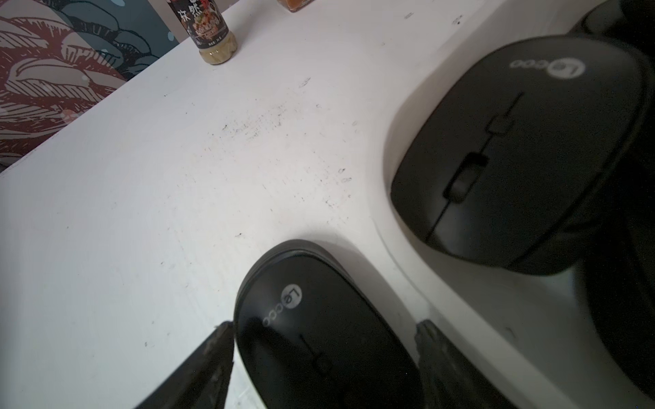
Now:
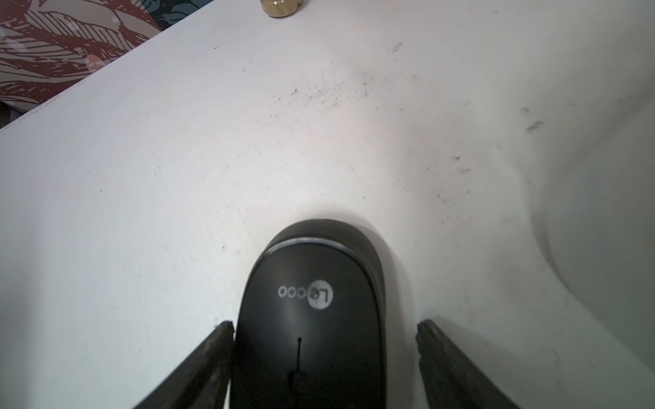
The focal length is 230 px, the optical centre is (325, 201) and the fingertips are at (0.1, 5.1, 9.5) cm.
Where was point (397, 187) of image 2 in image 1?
[296, 198]
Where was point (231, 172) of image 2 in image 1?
[171, 200]
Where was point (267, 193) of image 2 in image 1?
[198, 215]
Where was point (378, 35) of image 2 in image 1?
[291, 72]
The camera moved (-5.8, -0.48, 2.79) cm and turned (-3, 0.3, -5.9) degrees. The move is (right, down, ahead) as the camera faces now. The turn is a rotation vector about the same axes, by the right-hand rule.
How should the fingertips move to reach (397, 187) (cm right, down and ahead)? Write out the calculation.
In image 1: (296, 198)
Lens distortion: small
With the camera's turn undone = (296, 198) rotated by (3, -0.3, 5.9) degrees = (296, 183)
Parallax in x = 296 - 397 = -101 px
Pixels from centre = 296 - 325 = -29 px
Depth = (focal length × move right - pixels from centre × move ahead) / parallax = (230 × (-5.8) - (-29) × 2.79) / (-101) = (-1334 - (-80.91)) / (-101) = -1253.09 / (-101) = 12.4 cm
Right of the camera = (x - centre x) × depth / focal length = (397 - 325) × 12.4 / 230 = 3.9 cm
Down from the camera = (y - centre y) × depth / focal length = (187 - 201) × 12.4 / 230 = -0.8 cm
From the fingertips = (right, down, depth) - fingertips = (3.9, -0.8, 12.4) - (0.1, 5.1, 9.5) = (3.8, -5.9, 2.9) cm
Between the fingers? no
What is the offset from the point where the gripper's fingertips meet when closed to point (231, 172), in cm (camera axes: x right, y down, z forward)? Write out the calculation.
In image 1: (171, 200)
Lens distortion: small
With the camera's turn undone = (171, 200) rotated by (3, -0.3, 5.9) degrees = (170, 172)
Parallax in x = 170 - 231 = -61 px
Pixels from centre = 170 - 325 = -155 px
Depth = (focal length × move right - pixels from centre × move ahead) / parallax = (230 × (-5.8) - (-155) × 2.79) / (-61) = (-1334 - (-432.45)) / (-61) = -901.55 / (-61) = 14.8 cm
Right of the camera = (x - centre x) × depth / focal length = (231 - 325) × 14.8 / 230 = -6.0 cm
Down from the camera = (y - centre y) × depth / focal length = (172 - 201) × 14.8 / 230 = -1.9 cm
From the fingertips = (right, down, depth) - fingertips = (-6.0, -1.9, 14.8) - (0.1, 5.1, 9.5) = (-6.1, -7.0, 5.3) cm
Between the fingers? no
